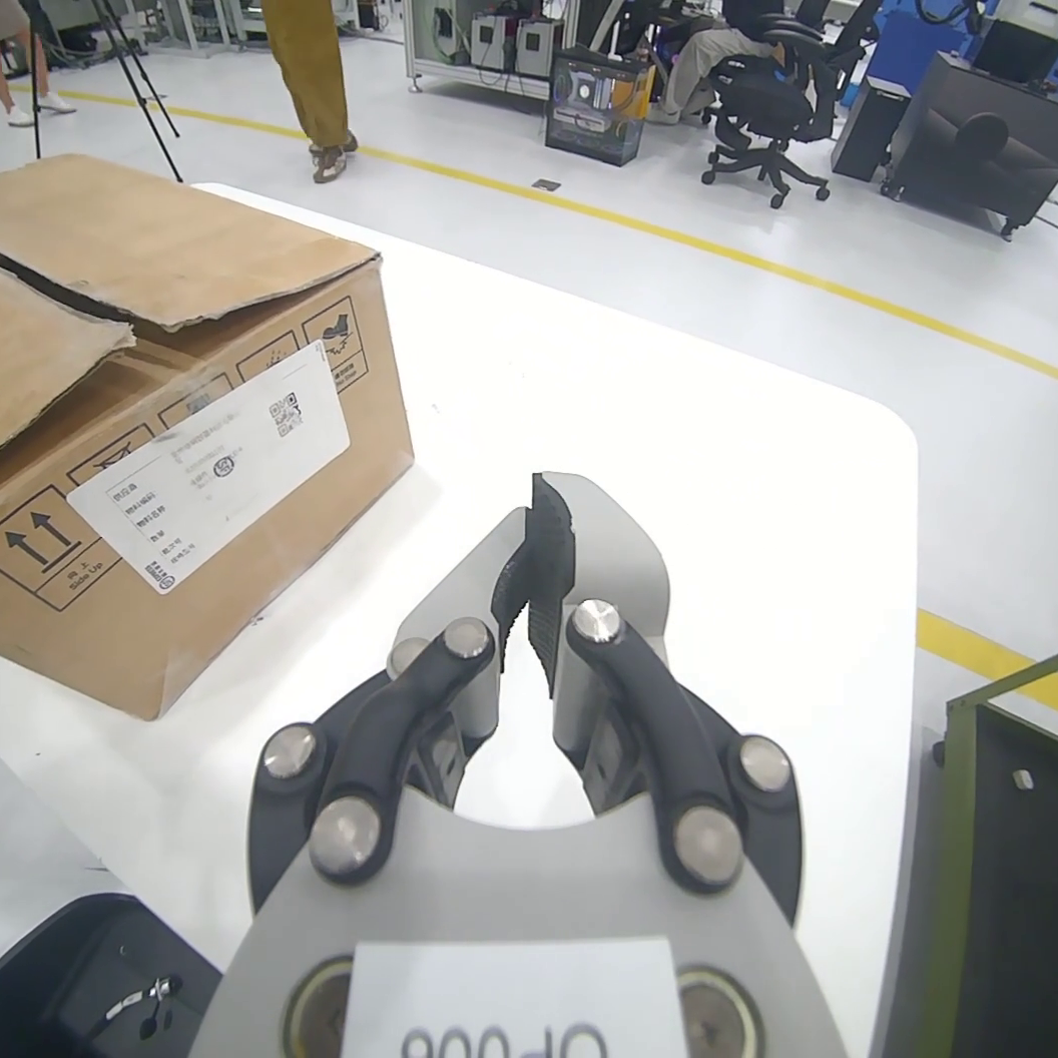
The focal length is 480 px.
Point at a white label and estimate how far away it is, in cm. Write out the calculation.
Pixel: (207, 467)
Edge pixels: (111, 547), (340, 401)
Size in the image = sqrt((340 - 111)^2 + (547 - 401)^2) = 272 px
True size ≈ 12.7 cm
Depth = focal length * true size / size in the image = 480 * 12.7 / 272 = 22.4 cm
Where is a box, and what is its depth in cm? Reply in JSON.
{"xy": [114, 401], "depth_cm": 18.0}
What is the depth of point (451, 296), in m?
0.522
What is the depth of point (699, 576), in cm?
33.7
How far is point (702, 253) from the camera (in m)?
1.982
